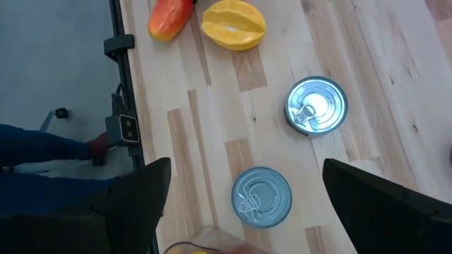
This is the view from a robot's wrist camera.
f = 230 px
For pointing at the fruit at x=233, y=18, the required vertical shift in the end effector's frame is up.
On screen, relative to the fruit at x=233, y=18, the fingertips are lower.
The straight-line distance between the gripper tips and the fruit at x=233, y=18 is 30 cm.
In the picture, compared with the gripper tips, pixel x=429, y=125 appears higher.
